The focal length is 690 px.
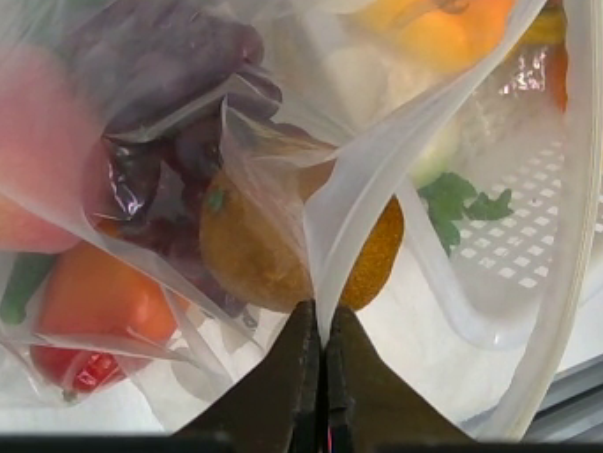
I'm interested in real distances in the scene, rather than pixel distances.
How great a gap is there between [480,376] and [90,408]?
9.50 inches

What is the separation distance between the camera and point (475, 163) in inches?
14.54

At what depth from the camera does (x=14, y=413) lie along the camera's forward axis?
322mm

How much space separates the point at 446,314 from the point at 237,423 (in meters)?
0.221

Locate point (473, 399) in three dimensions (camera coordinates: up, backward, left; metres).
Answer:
(-0.112, -0.440, -0.112)

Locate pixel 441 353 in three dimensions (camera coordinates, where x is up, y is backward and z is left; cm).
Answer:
(-7.9, -42.3, -8.7)

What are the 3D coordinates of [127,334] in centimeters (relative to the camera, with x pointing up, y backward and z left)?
(-4.4, -28.3, 7.0)

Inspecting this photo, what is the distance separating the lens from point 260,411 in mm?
88

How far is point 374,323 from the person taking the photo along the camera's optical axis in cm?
39.8

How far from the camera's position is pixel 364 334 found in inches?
4.88

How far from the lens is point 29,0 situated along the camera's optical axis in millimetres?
302

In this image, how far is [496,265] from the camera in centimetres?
34.7

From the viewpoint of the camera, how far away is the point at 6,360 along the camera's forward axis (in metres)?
0.317

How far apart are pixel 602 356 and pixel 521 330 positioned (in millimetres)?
224

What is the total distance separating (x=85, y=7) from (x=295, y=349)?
246mm

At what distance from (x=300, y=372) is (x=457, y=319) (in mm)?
202

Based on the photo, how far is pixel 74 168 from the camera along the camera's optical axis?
26.8cm

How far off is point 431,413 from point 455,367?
359 millimetres
